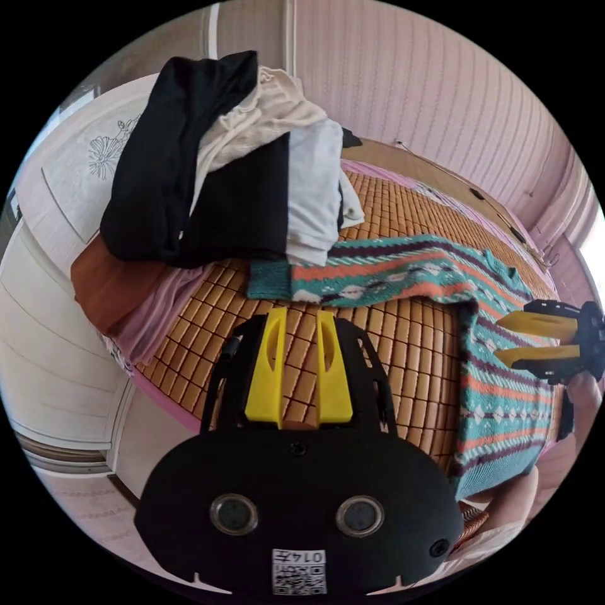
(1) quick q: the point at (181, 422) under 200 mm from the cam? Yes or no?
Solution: No.
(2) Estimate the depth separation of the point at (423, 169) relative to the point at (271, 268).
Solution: The point at (423, 169) is farther by 721 mm.
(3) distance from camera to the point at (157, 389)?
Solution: About 323 mm.
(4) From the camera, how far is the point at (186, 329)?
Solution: It's about 393 mm away.
